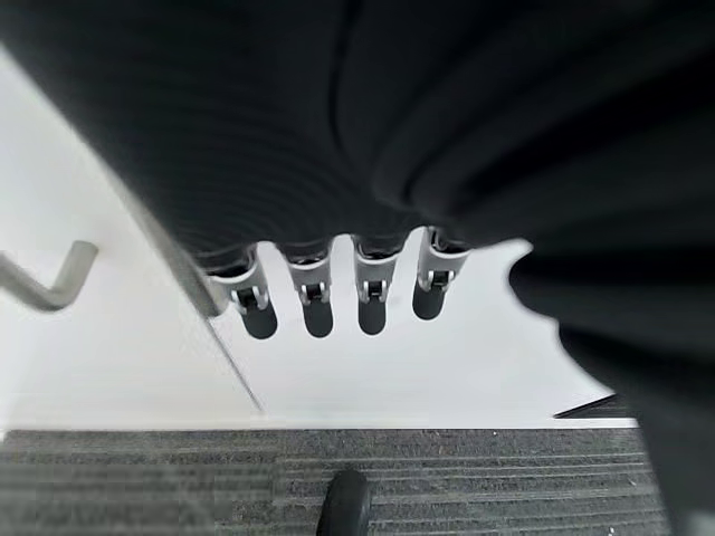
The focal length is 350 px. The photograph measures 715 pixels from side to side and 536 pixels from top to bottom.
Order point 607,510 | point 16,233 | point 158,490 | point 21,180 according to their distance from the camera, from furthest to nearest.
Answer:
point 607,510 > point 158,490 > point 16,233 > point 21,180

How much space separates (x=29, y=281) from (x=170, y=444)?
1.636 ft

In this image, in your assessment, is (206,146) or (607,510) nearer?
(206,146)

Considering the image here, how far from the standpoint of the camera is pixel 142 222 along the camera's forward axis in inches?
5.37

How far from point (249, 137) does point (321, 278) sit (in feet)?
0.262

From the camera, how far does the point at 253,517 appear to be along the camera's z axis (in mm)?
491

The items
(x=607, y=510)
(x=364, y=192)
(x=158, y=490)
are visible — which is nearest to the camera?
(x=364, y=192)

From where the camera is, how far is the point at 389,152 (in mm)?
63

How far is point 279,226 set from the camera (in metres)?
0.083

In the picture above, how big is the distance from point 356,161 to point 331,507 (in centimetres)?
53.6

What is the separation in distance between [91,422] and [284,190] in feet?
1.996

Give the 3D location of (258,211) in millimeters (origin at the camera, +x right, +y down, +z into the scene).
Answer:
(-24, -17, 77)

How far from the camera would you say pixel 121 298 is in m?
0.204

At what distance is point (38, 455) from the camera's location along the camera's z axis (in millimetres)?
493

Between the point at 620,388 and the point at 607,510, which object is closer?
the point at 620,388

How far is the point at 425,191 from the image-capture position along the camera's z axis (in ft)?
0.222

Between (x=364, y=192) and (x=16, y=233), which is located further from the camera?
(x=16, y=233)

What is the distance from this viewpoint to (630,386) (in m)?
0.062

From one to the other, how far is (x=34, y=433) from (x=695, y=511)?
716mm

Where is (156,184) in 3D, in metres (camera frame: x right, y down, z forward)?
(-0.040, -0.020, 0.067)

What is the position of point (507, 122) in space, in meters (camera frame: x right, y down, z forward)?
(0.021, -0.025, 0.053)

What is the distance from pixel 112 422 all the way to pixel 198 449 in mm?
125

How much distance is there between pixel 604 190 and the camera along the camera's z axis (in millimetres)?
49
